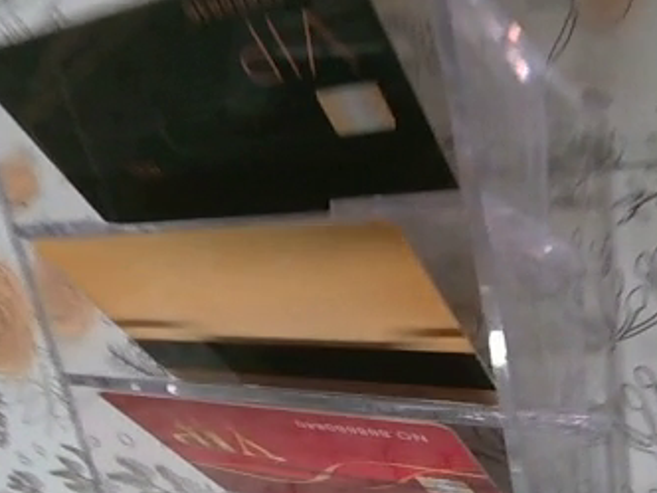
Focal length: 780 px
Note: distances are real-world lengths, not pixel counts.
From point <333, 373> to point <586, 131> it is 0.07 m.
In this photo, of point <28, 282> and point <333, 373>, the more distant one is point <28, 282>.
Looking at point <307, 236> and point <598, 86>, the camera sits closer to point <307, 236>.
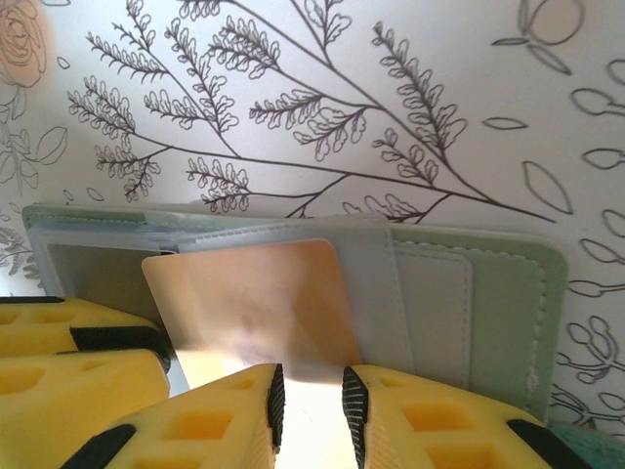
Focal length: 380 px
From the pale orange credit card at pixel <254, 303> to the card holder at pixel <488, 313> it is 0.05 m.
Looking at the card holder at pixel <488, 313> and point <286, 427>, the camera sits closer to the card holder at pixel <488, 313>.
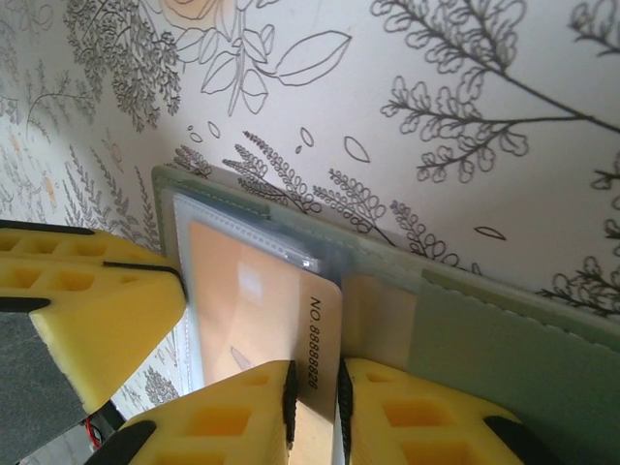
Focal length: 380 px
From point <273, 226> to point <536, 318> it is 0.06 m.
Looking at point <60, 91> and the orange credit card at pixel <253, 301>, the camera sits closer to the orange credit card at pixel <253, 301>.
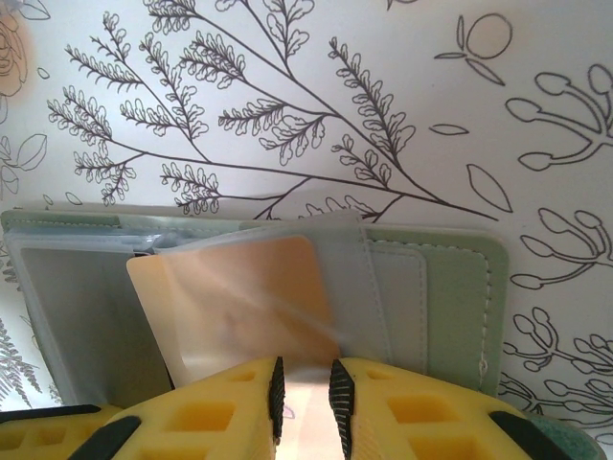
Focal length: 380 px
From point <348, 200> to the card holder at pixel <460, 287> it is 0.03 m.
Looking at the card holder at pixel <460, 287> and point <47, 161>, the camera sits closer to the card holder at pixel <460, 287>.
